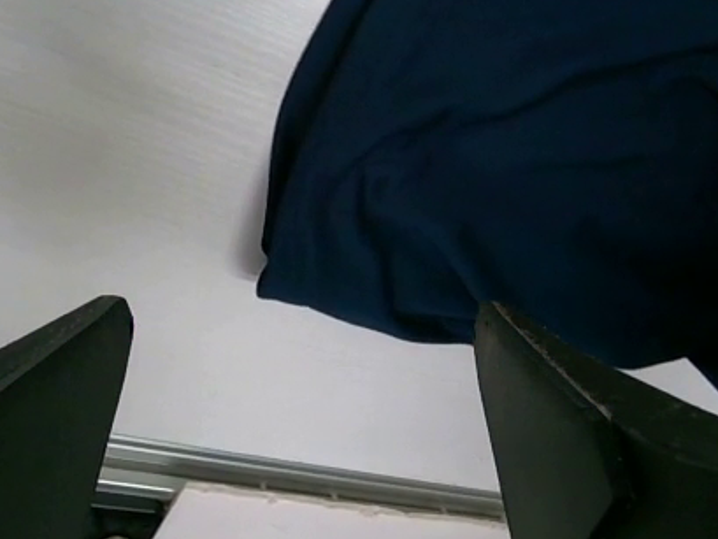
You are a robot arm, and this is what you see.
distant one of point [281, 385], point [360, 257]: point [281, 385]
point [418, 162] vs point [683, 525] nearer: point [683, 525]
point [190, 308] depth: 340mm
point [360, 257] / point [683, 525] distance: 271mm
